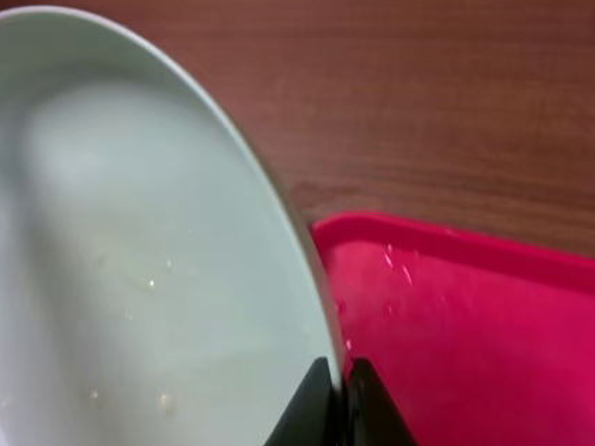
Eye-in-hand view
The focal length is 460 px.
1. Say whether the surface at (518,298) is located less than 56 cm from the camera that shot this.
yep
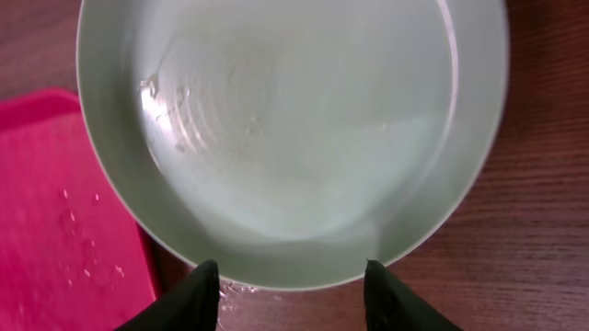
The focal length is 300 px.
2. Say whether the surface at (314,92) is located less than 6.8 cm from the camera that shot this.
nope
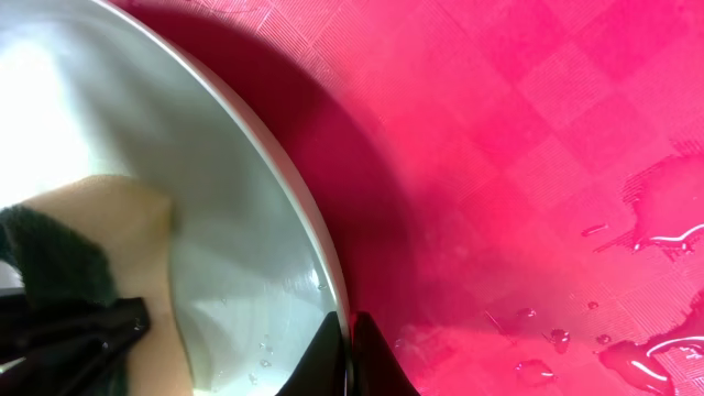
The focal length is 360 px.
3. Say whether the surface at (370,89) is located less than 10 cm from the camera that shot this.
yep
